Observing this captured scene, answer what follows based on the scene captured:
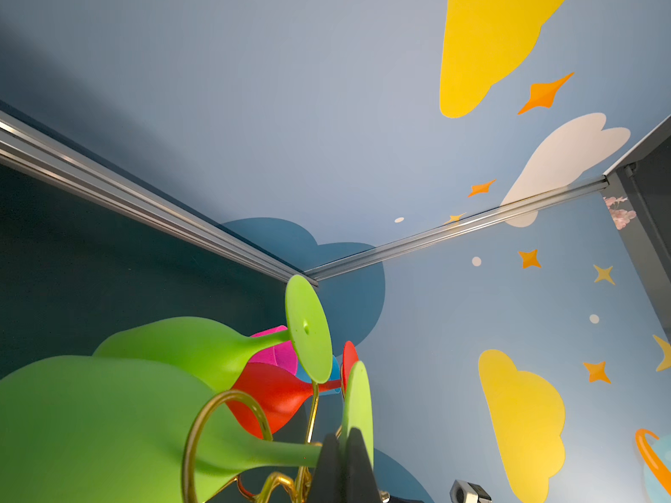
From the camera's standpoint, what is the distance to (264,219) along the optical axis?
0.590 meters

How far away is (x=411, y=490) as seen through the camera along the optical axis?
723 mm

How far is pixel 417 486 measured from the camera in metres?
0.722

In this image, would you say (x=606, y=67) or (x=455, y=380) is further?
(x=455, y=380)

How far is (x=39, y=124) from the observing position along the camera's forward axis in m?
0.311

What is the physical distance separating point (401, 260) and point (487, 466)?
55.7cm

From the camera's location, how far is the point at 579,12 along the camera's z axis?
32.5cm

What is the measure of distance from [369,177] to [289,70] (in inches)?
9.72

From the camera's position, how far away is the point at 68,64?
0.271 metres

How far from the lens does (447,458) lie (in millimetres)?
717

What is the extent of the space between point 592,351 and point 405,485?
0.580 metres

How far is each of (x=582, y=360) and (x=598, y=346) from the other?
48 millimetres

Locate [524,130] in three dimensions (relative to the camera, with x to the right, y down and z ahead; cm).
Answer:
(31.8, -18.6, 49.7)

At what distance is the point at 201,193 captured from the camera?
1.536ft

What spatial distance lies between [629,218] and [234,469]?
3.792ft

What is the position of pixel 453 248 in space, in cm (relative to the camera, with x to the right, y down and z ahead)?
(34.7, -0.2, 84.1)

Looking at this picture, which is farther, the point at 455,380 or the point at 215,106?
the point at 455,380

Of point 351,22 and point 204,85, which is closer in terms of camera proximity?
point 351,22

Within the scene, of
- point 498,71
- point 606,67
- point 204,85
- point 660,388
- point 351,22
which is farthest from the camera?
point 660,388

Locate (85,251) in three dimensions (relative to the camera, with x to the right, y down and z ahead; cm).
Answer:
(-31.4, 0.1, 36.9)

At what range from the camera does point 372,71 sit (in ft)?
1.108

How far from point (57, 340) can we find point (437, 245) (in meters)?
0.823

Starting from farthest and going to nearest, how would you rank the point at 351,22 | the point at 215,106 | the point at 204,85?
the point at 215,106, the point at 204,85, the point at 351,22
